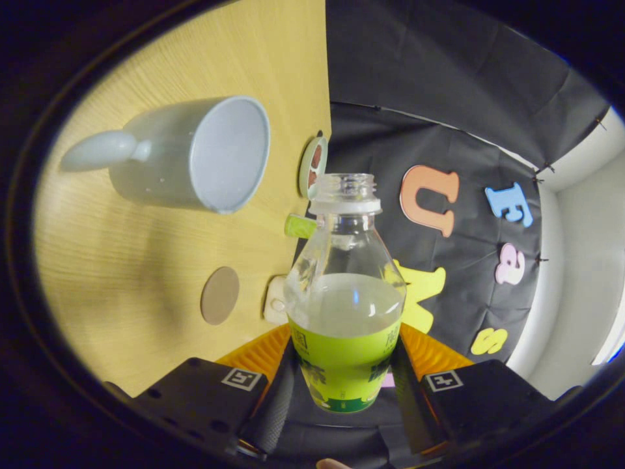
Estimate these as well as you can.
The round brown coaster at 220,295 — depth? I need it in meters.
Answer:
Roughly 0.337 m.
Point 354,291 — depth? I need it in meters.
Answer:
Roughly 0.089 m.
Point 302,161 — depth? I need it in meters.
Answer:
Roughly 0.598 m.
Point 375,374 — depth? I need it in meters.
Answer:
Roughly 0.098 m.
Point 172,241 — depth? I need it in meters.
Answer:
Roughly 0.212 m.
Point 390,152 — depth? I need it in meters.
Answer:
Roughly 0.748 m.
